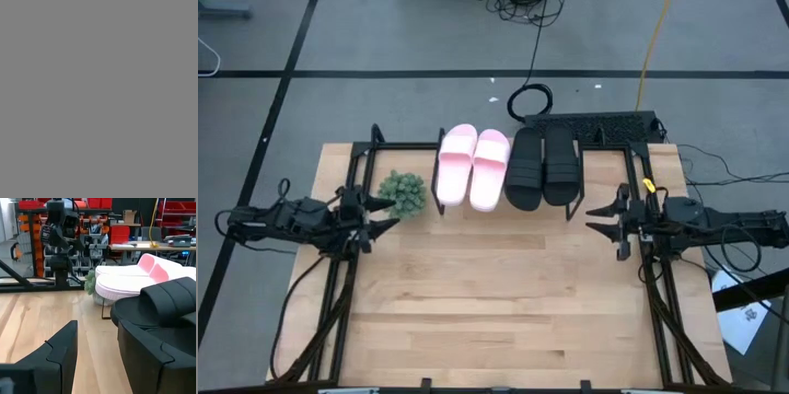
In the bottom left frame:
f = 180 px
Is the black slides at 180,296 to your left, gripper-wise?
no
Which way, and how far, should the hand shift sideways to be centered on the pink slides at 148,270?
right: 6.1 inches
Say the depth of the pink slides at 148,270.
16.5 inches
